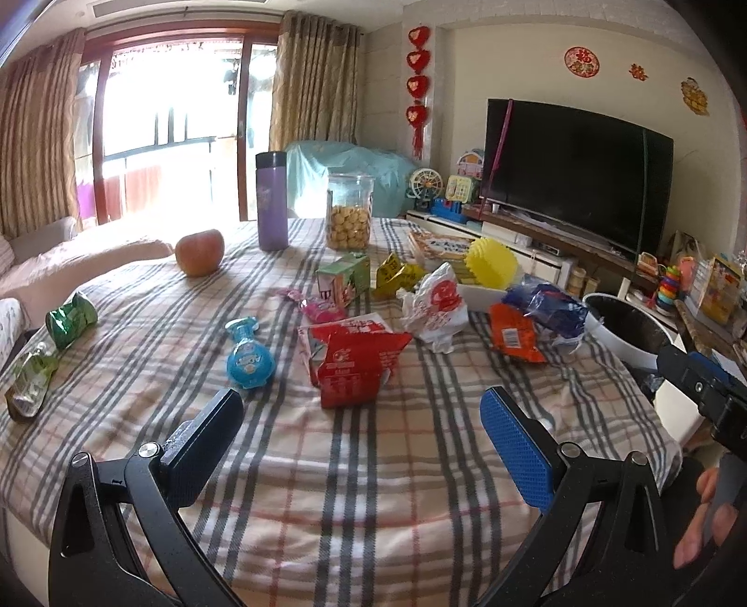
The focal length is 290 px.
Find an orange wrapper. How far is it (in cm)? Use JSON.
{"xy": [514, 334], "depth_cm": 25.8}
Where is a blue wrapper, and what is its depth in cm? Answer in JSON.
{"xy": [544, 311], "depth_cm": 25.0}
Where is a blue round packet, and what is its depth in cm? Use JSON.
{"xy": [248, 360], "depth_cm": 24.2}
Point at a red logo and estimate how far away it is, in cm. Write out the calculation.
Location: (446, 294)
Opposite edges: (439, 283), (450, 311)
Size in pixels = √((450 - 439)² + (311 - 283)²) = 30 px
Actual size ≈ 3.1 cm
Depth = focal length × actual size / size in pixels = 290 × 3.1 / 30 = 30.0 cm
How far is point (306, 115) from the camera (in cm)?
217.8
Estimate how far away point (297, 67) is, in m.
1.855
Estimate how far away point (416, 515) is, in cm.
13.9
